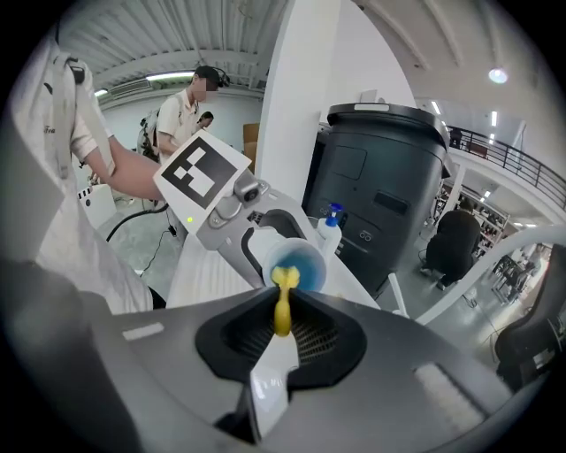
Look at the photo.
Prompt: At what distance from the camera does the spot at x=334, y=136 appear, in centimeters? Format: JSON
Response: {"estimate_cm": 53.0}

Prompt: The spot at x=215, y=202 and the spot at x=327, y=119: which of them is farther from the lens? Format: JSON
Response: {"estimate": "spot at x=327, y=119"}

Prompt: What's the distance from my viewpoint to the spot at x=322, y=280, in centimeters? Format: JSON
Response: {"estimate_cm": 15.1}

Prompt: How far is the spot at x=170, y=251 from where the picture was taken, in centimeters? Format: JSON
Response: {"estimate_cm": 119.2}

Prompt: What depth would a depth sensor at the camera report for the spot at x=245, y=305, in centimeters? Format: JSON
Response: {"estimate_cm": 6.9}

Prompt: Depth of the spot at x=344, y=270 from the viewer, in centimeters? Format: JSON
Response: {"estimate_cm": 36.9}

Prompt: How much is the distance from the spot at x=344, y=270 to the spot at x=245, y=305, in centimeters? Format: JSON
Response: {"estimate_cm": 37.2}

